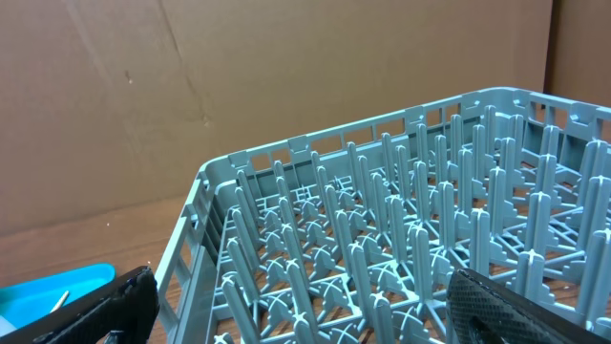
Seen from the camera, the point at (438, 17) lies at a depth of 53 cm.
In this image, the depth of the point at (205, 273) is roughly 34 cm.
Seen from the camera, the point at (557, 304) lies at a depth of 21 cm.
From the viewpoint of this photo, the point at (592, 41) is 51 cm away.
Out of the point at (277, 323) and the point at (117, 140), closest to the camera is the point at (277, 323).
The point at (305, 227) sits 43 cm from the camera.
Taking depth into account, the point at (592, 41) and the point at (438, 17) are 25 cm apart.
